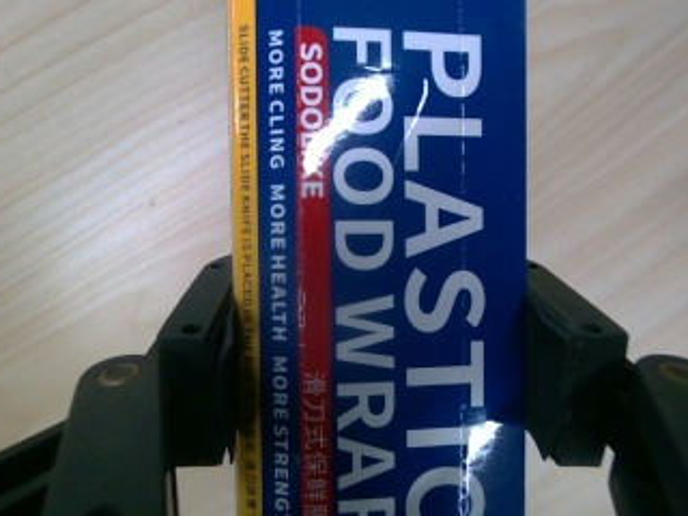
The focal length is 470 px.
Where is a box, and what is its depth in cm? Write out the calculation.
Location: (377, 84)
Endpoints: (235, 258), (523, 258)
Span in the image = 523 − 235 = 288 px
Physical span ≈ 5.3 cm
Depth = focal length × physical span / span in the image = 470 × 5.3 / 288 = 8.6 cm
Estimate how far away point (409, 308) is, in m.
0.084
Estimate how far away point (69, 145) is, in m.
0.192
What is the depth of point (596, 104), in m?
0.216
